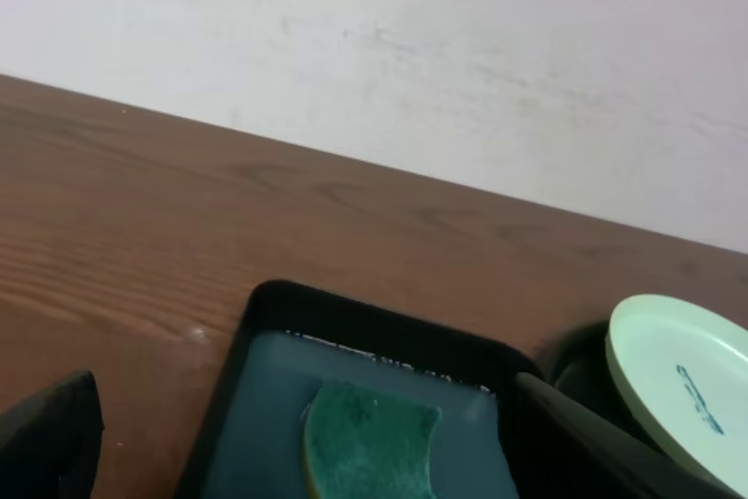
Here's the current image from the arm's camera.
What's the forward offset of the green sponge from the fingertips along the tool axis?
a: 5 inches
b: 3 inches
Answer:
a: 5 inches
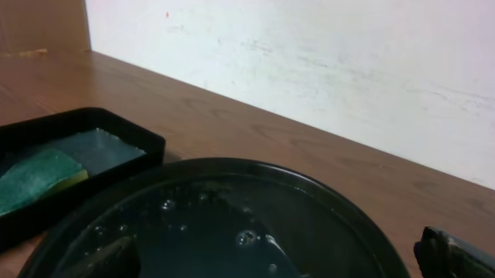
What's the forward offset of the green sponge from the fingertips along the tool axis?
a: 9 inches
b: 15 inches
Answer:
a: 9 inches
